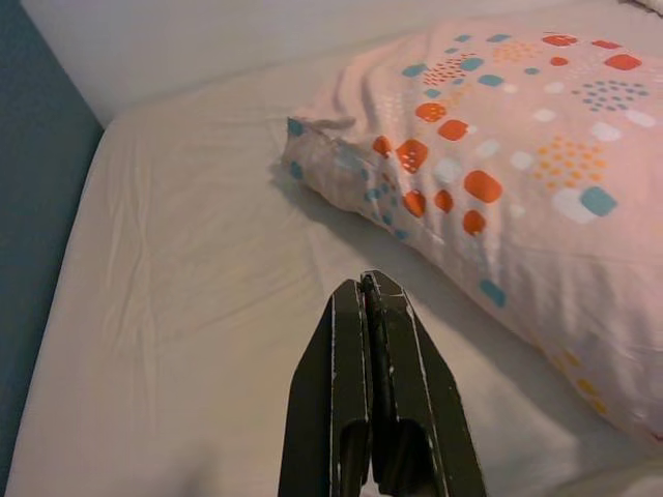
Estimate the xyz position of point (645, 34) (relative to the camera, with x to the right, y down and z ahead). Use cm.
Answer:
(64.0, -43.6, 87.0)

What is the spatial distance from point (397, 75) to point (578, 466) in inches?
18.77

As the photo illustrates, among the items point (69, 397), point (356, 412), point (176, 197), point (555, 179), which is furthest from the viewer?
point (176, 197)

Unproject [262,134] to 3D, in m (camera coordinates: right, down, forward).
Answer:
(-0.136, -0.213, 0.799)

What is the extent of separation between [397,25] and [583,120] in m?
0.680

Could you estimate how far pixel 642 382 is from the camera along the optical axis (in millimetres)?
309

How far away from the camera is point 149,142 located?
0.844 meters

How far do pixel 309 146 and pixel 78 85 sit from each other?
62.4 cm

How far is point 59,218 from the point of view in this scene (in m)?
0.717

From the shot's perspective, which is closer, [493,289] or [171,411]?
[493,289]

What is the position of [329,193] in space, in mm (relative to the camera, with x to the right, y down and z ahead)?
(-6, -72, 566)

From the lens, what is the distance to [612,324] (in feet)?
1.048

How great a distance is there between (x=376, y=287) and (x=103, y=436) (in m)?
0.524

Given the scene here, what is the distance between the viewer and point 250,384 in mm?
494

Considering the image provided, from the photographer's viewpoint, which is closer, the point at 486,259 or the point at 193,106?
the point at 486,259

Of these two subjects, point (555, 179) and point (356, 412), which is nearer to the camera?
point (356, 412)

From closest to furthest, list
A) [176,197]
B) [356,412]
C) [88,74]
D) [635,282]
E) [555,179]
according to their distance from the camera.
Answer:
[356,412], [635,282], [555,179], [176,197], [88,74]

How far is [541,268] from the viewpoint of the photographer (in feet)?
1.162

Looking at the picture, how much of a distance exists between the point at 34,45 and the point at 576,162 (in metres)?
0.899

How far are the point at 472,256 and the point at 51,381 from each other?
53.4 centimetres

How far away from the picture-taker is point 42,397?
1.711 feet

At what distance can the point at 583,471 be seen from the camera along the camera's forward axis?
1.287ft

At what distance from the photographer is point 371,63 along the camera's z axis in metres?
0.599
